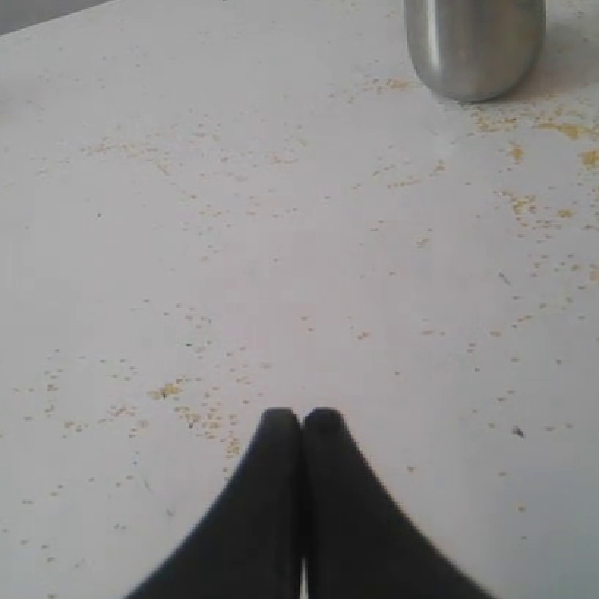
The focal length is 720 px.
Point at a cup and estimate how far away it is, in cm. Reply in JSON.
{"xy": [473, 2], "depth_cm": 35.7}
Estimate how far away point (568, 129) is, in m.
0.370
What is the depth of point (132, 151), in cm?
46.6
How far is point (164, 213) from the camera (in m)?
0.406
